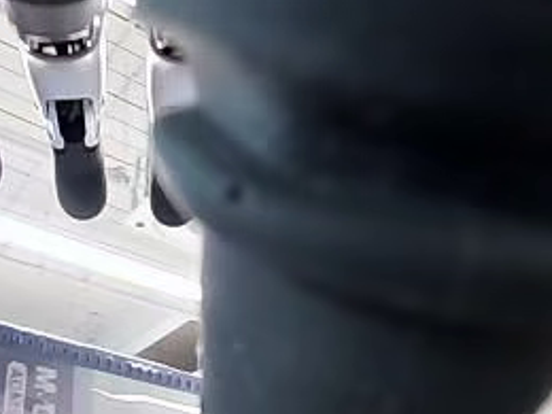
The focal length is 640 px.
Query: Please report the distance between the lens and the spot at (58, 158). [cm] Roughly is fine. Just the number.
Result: 16
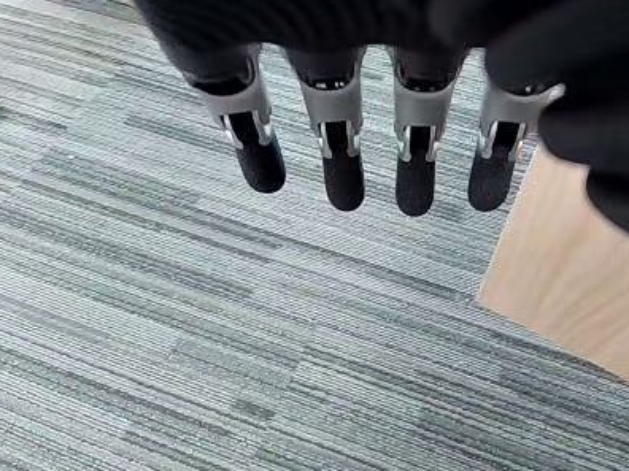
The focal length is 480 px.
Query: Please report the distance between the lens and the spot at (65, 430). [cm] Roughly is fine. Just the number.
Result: 55
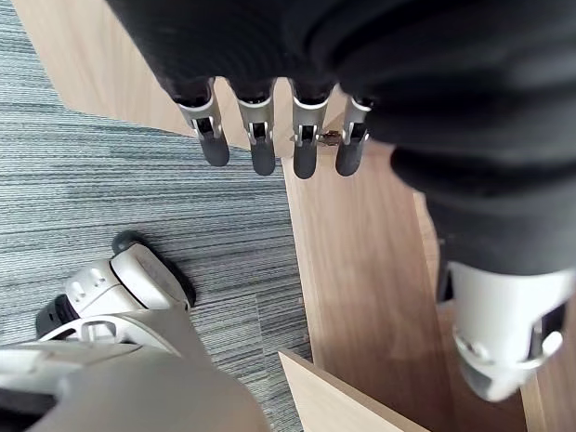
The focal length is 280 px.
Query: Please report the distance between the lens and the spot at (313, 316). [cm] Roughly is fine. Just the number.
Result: 63
